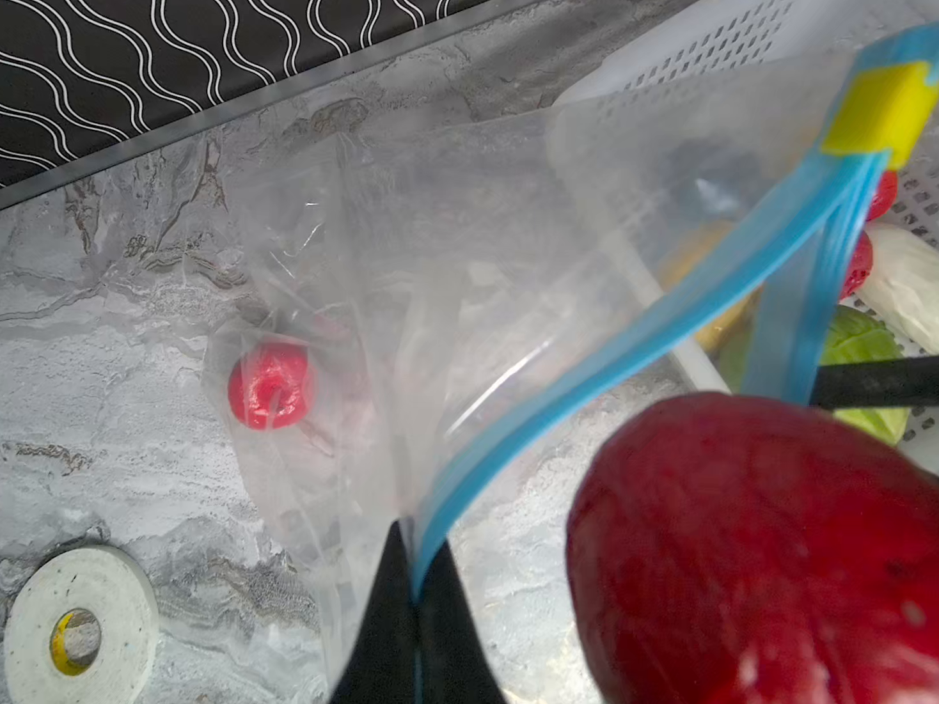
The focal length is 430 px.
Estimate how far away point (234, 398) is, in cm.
33.7
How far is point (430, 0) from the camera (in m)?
0.424
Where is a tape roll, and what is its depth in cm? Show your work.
Location: (94, 578)
Opposite edges: (6, 628), (158, 628)
Size in pixels = 158 - 6 = 152 px
True size ≈ 12.0 cm
Depth = focal length * true size / size in pixels = 430 * 12.0 / 152 = 33.9 cm
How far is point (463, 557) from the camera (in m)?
0.320
